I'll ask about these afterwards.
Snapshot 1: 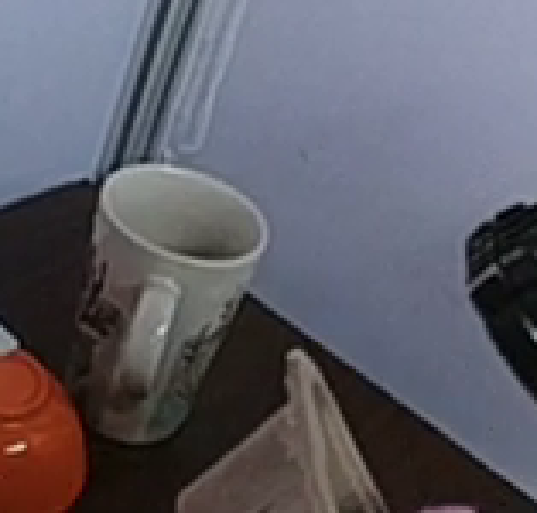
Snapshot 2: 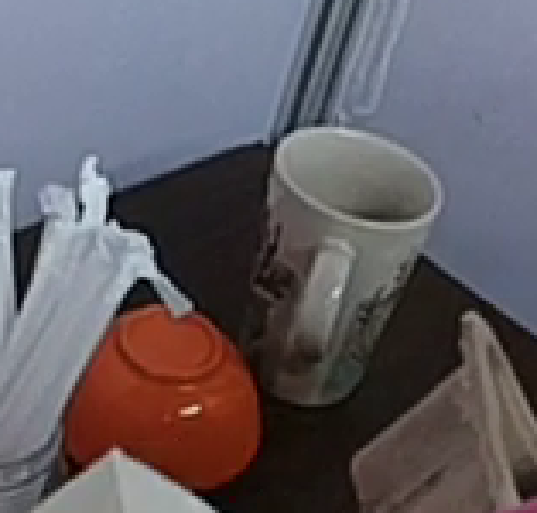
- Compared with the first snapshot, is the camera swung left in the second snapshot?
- yes
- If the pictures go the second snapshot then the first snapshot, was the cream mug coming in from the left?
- no
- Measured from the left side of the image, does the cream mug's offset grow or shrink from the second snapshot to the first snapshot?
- shrink
